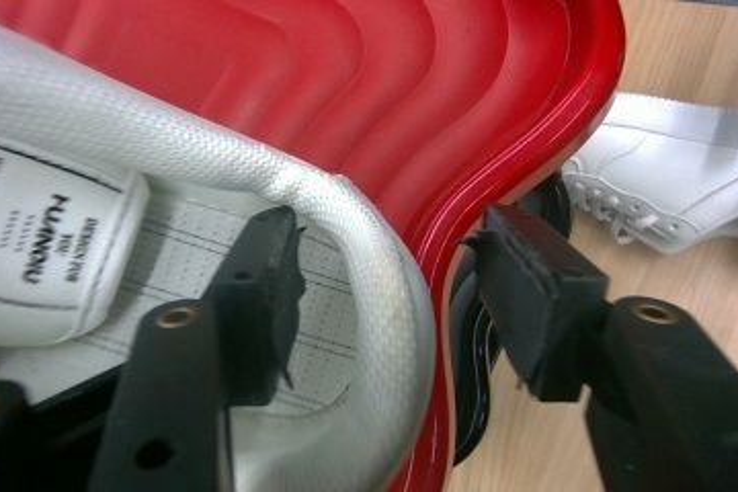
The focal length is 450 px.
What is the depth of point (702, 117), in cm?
34.7
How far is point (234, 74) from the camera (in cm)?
18.7
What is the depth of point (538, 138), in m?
0.162
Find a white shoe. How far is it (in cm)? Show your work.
Location: (671, 175)
Edge pixels: (675, 251), (686, 102)
Size in pixels = sqrt((686 - 675)**2 + (251 - 102)**2) = 149 px
Actual size ~ 12.2 cm
Distance from the camera = focal length * actual size / size in pixels = 450 * 12.2 / 149 = 36.8 cm
